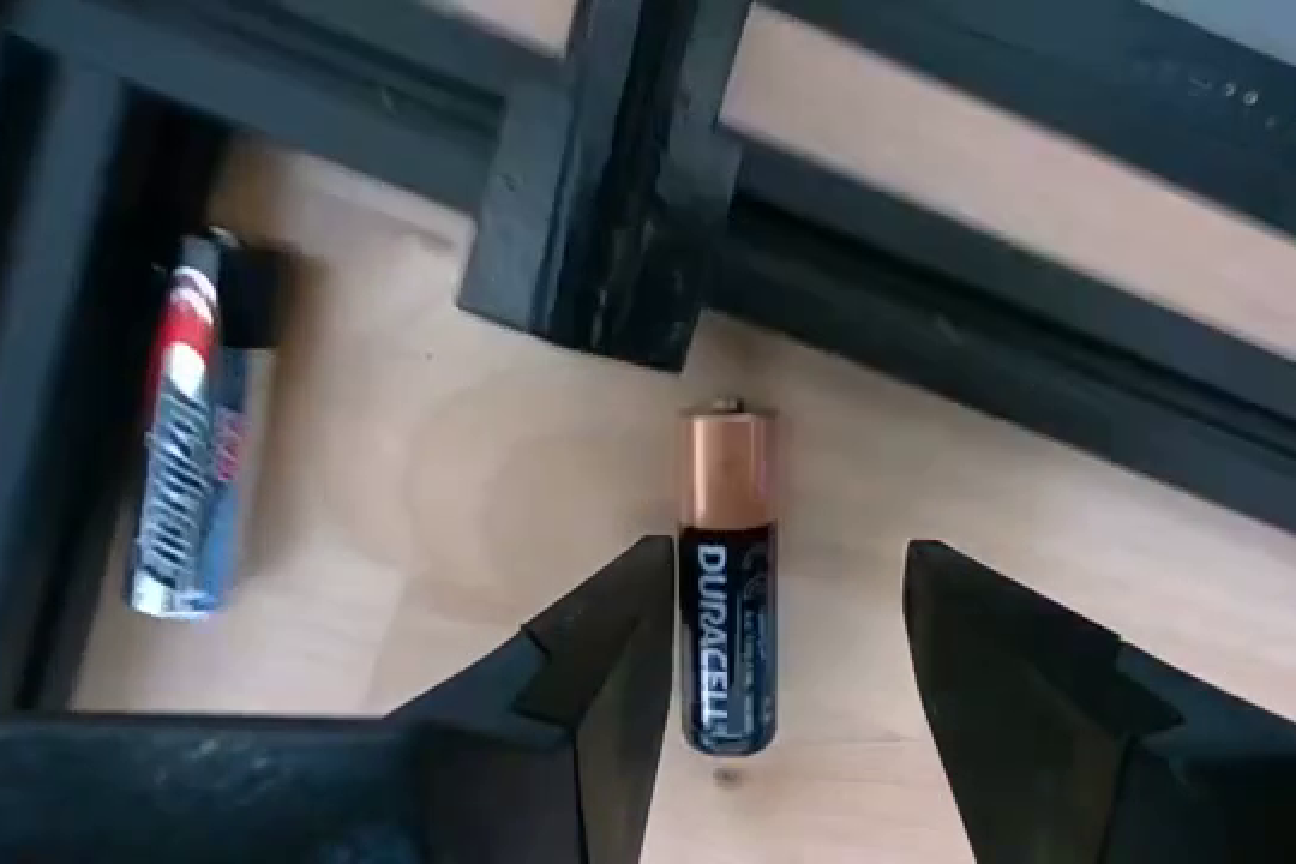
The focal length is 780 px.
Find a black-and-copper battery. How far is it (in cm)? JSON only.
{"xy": [728, 639], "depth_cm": 10.9}
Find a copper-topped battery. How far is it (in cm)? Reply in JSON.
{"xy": [728, 430], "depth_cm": 10.6}
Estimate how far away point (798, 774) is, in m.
0.126
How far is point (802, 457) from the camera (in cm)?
11.7
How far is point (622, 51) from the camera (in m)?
0.079
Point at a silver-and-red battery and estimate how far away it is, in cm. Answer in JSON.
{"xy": [217, 332], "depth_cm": 10.0}
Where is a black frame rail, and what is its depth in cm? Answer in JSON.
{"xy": [654, 219], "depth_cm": 8.4}
